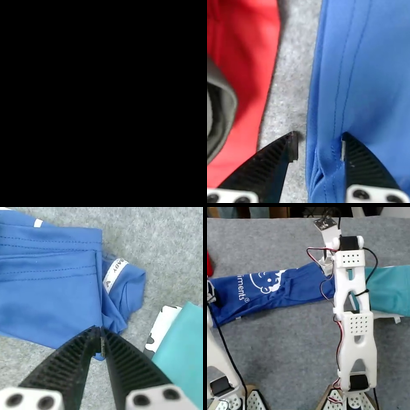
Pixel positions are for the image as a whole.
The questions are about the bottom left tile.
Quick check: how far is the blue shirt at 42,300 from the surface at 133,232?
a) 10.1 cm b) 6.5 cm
a
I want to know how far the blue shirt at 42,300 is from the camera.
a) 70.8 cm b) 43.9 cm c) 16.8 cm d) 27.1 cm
c
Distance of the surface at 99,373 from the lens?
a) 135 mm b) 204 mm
b
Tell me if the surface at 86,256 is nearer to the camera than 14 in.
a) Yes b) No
a
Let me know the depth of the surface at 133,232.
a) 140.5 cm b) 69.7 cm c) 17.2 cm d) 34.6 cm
c
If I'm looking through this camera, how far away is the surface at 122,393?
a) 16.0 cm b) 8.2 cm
b
